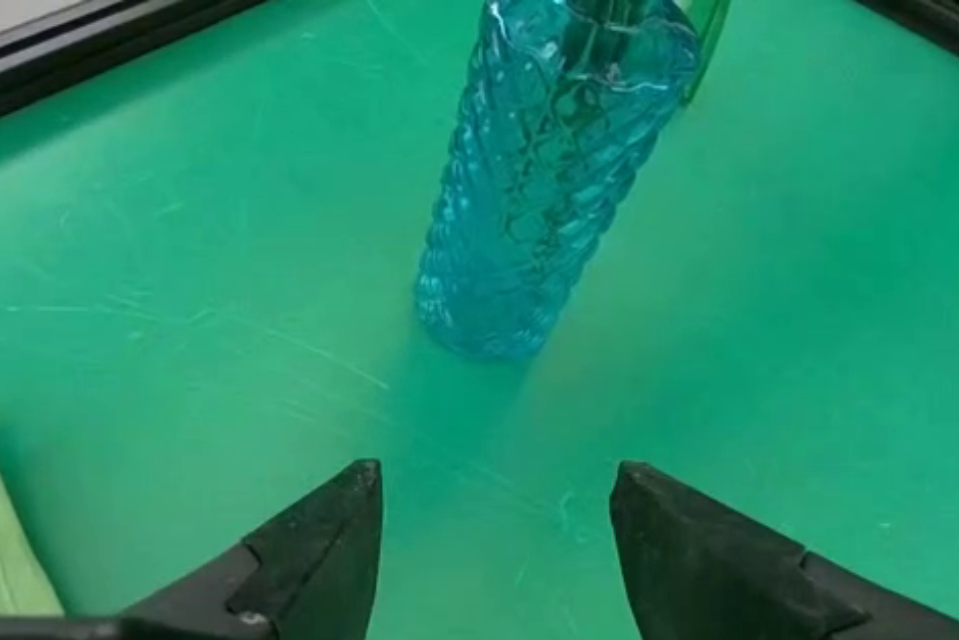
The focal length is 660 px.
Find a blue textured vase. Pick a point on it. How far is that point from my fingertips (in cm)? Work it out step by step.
Where the fingertips would meet: pixel (482, 490), depth ~ 11.0 cm
Blue textured vase: pixel (581, 62), depth ~ 14.5 cm
Forward = object depth - fingertip depth = 14.5 - 11.0 = 3.5 cm
Right of the fingertips ~ 2.5 cm
Down from the fingertips ~ -8.8 cm
Total distance = sqrt(forward**2 + right**2 + down**2) = sqrt(3.5**2 + 2.5**2 + (-8.8)**2) = 9.8 cm
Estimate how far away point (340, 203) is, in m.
0.262
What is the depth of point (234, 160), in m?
0.264
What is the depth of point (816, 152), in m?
0.341
